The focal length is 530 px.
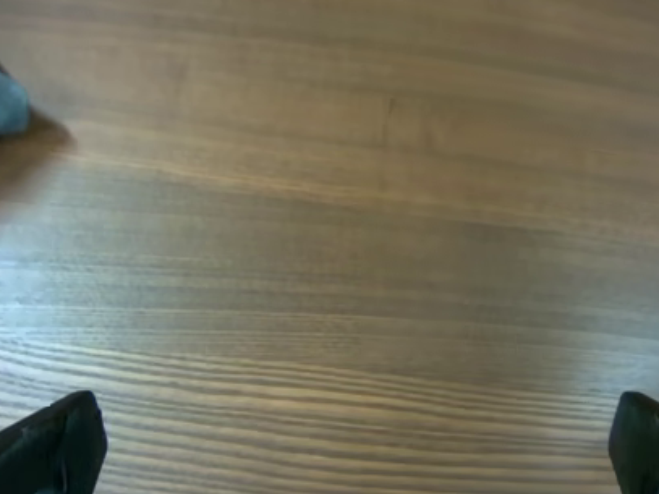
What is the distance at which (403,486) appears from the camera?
0.331 meters

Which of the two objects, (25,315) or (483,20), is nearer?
(25,315)

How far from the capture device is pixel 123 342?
337 mm

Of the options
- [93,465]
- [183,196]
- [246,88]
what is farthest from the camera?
[246,88]

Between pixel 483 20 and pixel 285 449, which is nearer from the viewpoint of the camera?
pixel 285 449

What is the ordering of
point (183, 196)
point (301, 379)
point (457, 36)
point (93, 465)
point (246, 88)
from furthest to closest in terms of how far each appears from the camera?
point (457, 36)
point (246, 88)
point (183, 196)
point (301, 379)
point (93, 465)

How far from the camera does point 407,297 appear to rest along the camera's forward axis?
0.372 meters

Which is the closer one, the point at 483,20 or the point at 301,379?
the point at 301,379

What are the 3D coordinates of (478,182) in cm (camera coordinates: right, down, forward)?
(11.9, -5.2, 41.1)

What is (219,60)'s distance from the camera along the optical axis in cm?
41.5

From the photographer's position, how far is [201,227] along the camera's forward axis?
36.8 centimetres

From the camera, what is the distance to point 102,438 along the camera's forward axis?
9.8cm

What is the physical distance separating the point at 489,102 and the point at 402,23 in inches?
4.11

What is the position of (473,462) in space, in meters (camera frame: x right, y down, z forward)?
(0.095, 0.141, 0.342)

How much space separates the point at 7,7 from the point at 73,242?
0.200 metres

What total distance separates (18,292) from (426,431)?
0.897ft

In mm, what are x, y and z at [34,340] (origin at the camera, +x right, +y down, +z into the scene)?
(-179, 57, 331)

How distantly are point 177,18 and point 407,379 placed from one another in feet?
1.081

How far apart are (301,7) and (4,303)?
1.037 ft

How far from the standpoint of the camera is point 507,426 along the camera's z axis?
0.352 meters

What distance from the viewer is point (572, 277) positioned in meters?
0.396

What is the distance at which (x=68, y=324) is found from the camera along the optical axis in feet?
1.103

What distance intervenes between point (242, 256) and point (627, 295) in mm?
296
